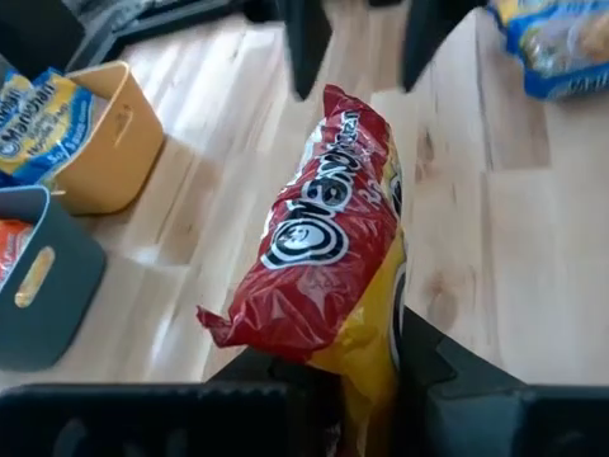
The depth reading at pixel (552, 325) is 21.6 centimeters.
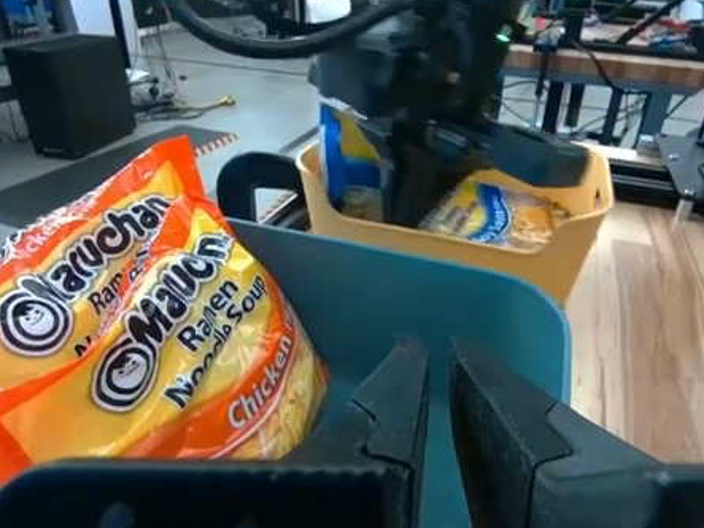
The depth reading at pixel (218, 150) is 324.1 centimeters.
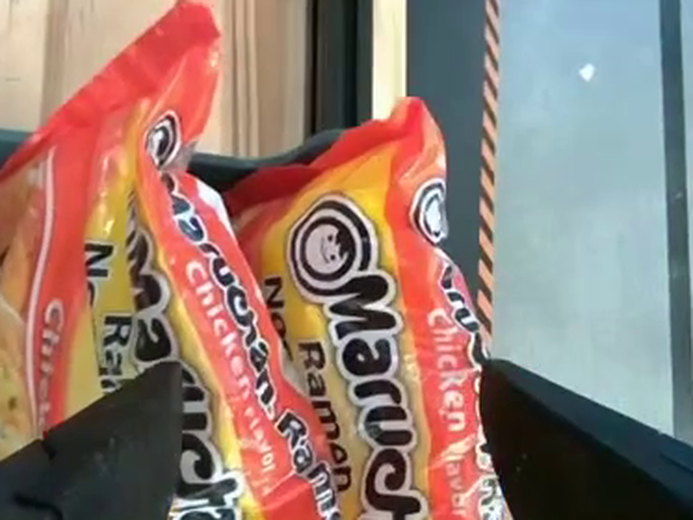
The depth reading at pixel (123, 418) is 7.5 centimeters.
